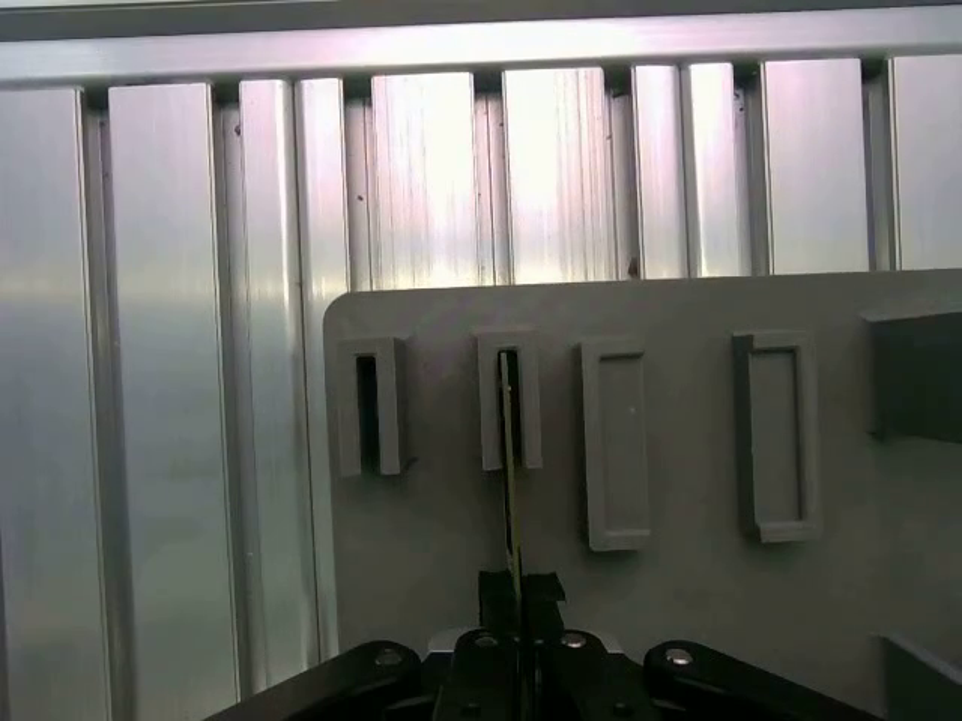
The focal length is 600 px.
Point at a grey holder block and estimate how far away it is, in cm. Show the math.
Location: (776, 394)
Edge pixels: (773, 333), (781, 541)
Apparent span = sqrt((781 - 773)^2 + (541 - 333)^2) = 208 px
Physical span: about 5.8 cm
Depth = focal length * physical span / apparent span = 600 * 5.8 / 208 = 16.7 cm
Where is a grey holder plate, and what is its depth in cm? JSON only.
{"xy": [800, 552], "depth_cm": 17.5}
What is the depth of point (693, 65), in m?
0.181
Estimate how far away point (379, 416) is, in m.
0.153
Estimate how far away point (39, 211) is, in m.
0.182
